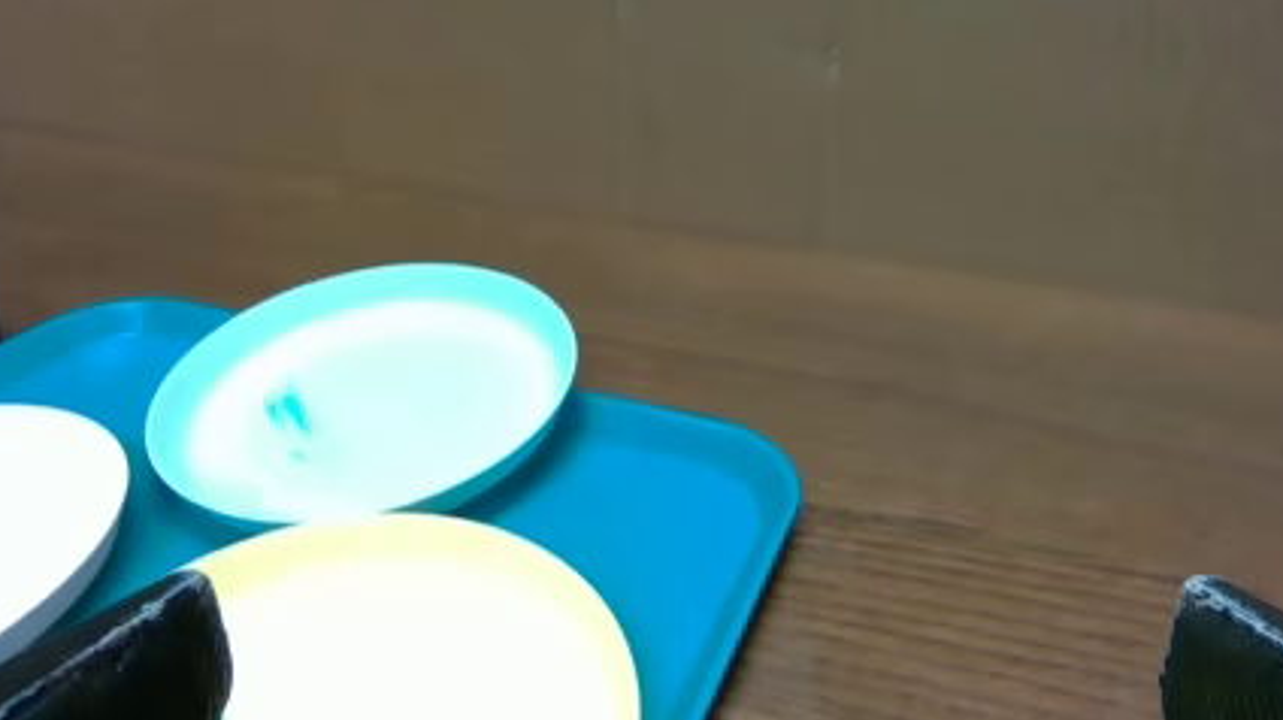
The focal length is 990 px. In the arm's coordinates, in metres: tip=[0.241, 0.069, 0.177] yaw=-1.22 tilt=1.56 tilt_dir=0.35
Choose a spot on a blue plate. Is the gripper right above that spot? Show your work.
Blue plate: pixel (364, 382)
Spot straight below the gripper: below the picture
Offset right in the picture ≈ -0.158 m
Offset up in the picture ≈ 0.330 m
Picture right, in the arm's axes = (cos(yaw), sin(yaw)) = (cos(-1.22), sin(-1.22)) = (0.344, -0.939)
Picture up, in the arm's axes = (-sin(yaw), cos(yaw)) = (0.939, 0.344)
Move = offset right × picture right + offset up × picture up = -0.158 × (0.344, -0.939) + 0.330 × (0.939, 0.344) = (0.256, 0.262) m
New position = tip + move = (0.241, 0.069) + (0.256, 0.262) = (0.497, 0.331) m
Length of the move = √(0.256² + 0.262²) = 0.366 m
Lined up (within 0.02 m)? 0.366 ≥ 0.02, so no
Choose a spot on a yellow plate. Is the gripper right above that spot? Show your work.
Yellow plate: pixel (443, 654)
Spot straight below the gripper: below the picture
Offset right in the picture ≈ -0.082 m
Offset up in the picture ≈ 0.171 m
Picture right, in the arm's axes = (cos(yaw), sin(yaw)) = (cos(-1.22), sin(-1.22)) = (0.344, -0.939)
Picture up, in the arm's axes = (-sin(yaw), cos(yaw)) = (0.939, 0.344)
Move = offset right × picture right + offset up × picture up = -0.082 × (0.344, -0.939) + 0.171 × (0.939, 0.344) = (0.132, 0.136) m
New position = tip + move = (0.241, 0.069) + (0.132, 0.136) = (0.373, 0.205) m
Length of the move = √(0.132² + 0.136²) = 0.190 m
Lined up (within 0.02 m)? 0.190 ≥ 0.02, so no
